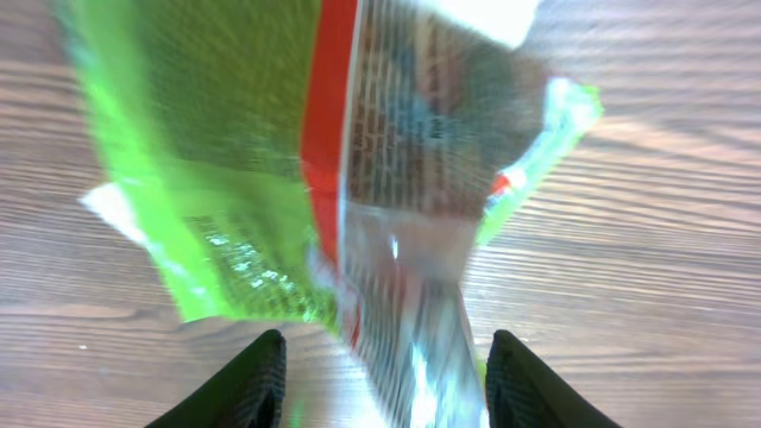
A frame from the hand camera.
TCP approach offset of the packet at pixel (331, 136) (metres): 0.108
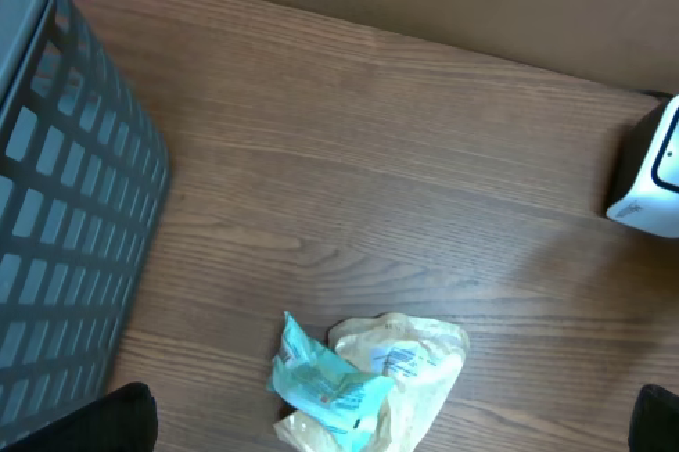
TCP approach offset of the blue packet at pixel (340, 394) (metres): 0.210
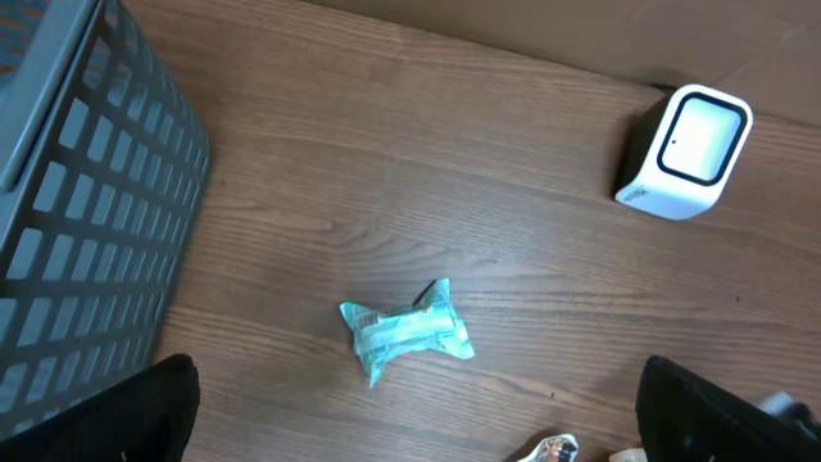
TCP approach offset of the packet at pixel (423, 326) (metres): 0.255
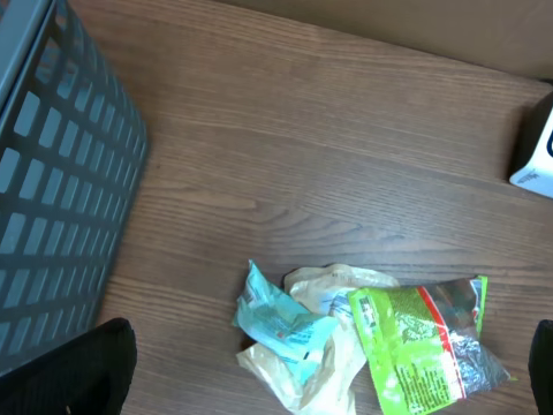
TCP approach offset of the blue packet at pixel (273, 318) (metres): 0.221
